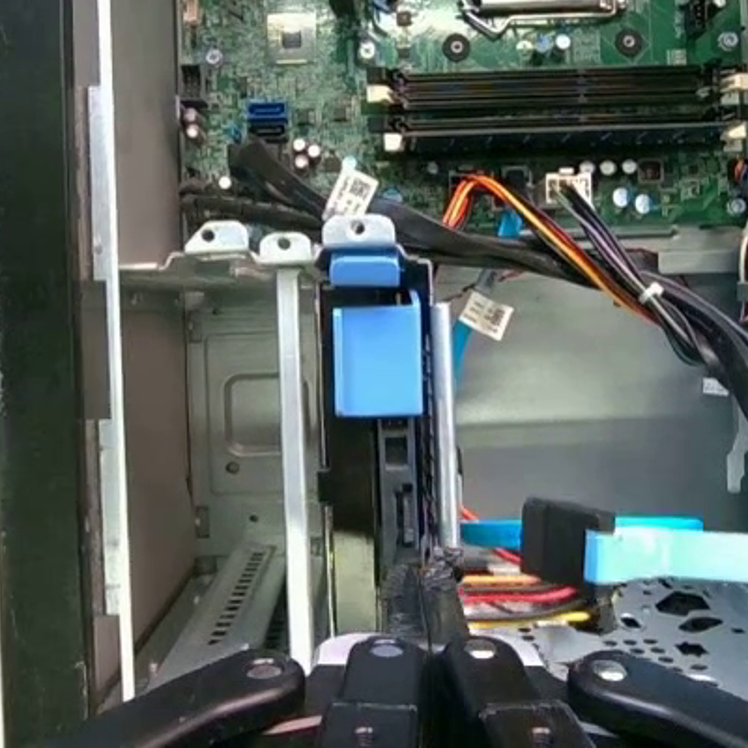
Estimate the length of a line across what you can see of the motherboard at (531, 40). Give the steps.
Real span ≈ 24.2 cm
Opposite edges: (180, 40), (741, 40)
Span in the image = 741 - 180 = 561 px
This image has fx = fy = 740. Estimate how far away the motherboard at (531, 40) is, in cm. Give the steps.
Depth = focal length * real span / span in the image = 740 * 24.2 / 561 = 31.9 cm
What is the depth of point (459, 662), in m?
0.114
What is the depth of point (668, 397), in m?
0.334
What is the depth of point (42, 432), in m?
0.161
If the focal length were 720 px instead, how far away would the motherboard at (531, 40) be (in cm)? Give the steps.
Depth = focal length * real span / span in the image = 720 * 24.2 / 561 = 31.1 cm
